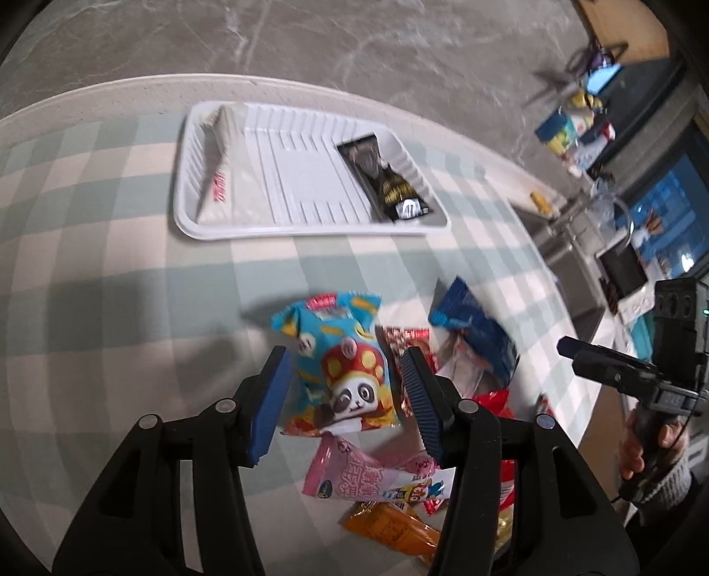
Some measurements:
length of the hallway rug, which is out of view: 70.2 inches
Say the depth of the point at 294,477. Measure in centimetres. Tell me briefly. Approximately 14.4 cm.
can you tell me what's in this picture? a black gripper is reaching over a checked tablecloth with a bunch of colourful snack packets and a white tray on it, with a sink and someone's hand holding another device off to the right.
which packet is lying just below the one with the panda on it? a pink packet is just below it.
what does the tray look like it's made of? it looks like white plastic.
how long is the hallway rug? the hallway rug is 70.2 inches long.
